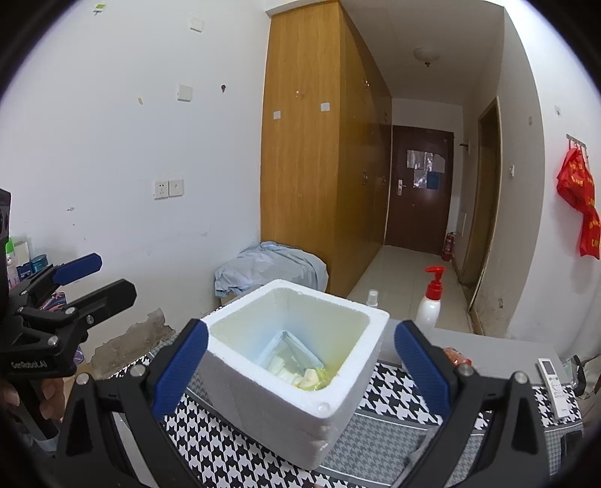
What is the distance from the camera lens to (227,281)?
1.314 metres

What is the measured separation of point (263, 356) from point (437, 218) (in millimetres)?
3803

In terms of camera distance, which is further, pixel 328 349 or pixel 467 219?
pixel 467 219

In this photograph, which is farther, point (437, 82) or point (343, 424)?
point (437, 82)

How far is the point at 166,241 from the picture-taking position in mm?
1045

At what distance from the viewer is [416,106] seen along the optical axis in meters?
2.838

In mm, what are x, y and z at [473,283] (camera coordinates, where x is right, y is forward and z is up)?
(2101, 2204, -343)

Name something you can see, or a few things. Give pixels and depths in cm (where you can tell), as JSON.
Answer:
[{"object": "white foam box", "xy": [278, 398], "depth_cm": 15.6}, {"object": "clear blue-edged bag", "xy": [289, 349]}, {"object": "red-capped pump bottle", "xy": [430, 300], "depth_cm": 32.4}, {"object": "houndstooth cloth", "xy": [391, 383], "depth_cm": 33.4}, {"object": "orange packet", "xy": [456, 357], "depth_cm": 33.9}, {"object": "white remote", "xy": [552, 385]}]

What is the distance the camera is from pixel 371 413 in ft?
0.913

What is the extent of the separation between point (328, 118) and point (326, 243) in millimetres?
820

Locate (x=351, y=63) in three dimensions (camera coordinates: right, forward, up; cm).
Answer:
(37.9, 123.9, 143.0)

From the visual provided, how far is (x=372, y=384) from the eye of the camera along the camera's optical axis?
337 mm

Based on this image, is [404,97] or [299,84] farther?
[404,97]

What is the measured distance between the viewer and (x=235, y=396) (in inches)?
7.87

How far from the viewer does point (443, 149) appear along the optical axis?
286.1cm

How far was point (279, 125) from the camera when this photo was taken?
4.652ft

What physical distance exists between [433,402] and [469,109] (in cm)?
370.2

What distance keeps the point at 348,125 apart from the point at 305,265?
99.5 cm
